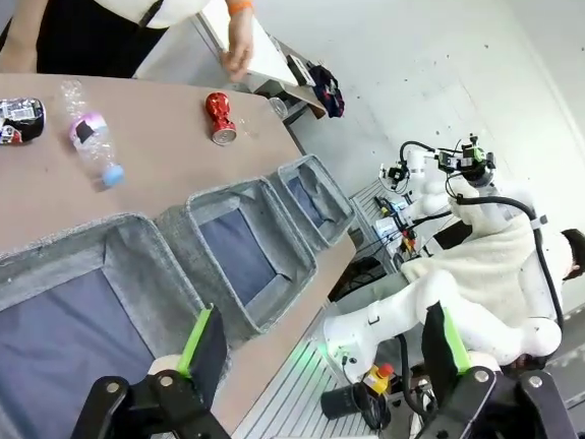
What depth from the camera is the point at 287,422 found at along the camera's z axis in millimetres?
740

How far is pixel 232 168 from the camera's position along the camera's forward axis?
2.604 feet

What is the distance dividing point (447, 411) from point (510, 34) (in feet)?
12.694

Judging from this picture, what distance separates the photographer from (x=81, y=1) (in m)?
0.474

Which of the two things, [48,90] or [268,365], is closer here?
[48,90]

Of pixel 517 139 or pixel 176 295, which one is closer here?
pixel 176 295

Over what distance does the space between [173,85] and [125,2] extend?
0.802ft

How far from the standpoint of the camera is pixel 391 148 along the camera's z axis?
348.0cm

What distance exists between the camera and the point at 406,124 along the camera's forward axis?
338.8 cm

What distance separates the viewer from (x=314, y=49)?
349.1 cm

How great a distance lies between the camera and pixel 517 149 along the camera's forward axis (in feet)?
10.021

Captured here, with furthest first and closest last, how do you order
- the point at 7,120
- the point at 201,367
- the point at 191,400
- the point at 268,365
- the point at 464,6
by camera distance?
the point at 464,6 > the point at 268,365 > the point at 7,120 > the point at 201,367 > the point at 191,400

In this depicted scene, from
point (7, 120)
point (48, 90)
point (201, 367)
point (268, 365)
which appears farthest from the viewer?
point (268, 365)

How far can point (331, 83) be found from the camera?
2.646 m

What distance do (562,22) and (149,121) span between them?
3.250 m

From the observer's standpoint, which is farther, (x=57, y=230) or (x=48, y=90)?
(x=48, y=90)

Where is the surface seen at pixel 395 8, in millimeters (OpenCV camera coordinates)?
(1000, -2086, 3143)

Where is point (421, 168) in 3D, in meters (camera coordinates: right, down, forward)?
(0.726, -0.290, 1.984)

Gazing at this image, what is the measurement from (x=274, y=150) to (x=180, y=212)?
1.916 ft

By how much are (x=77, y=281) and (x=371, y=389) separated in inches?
37.22

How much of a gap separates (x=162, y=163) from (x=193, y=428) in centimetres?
58.6

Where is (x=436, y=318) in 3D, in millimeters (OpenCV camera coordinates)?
(53, 36, 125)

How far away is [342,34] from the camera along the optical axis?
3376 millimetres
